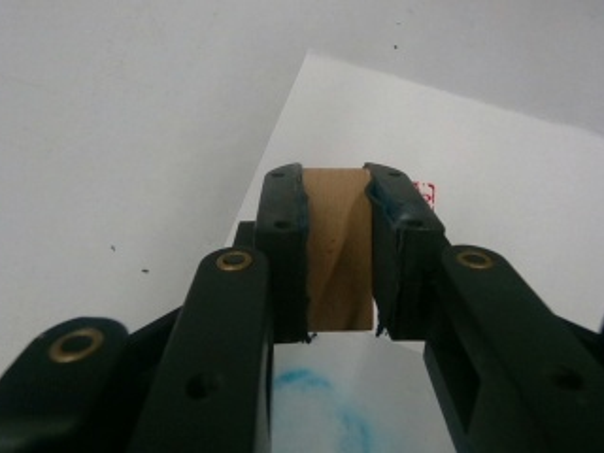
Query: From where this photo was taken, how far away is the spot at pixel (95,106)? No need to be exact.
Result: Around 8 inches.
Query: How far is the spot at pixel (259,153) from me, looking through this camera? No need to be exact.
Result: Around 7 inches.
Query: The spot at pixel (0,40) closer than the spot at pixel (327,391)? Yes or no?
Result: No.
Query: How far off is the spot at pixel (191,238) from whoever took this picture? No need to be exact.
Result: Around 7 inches.
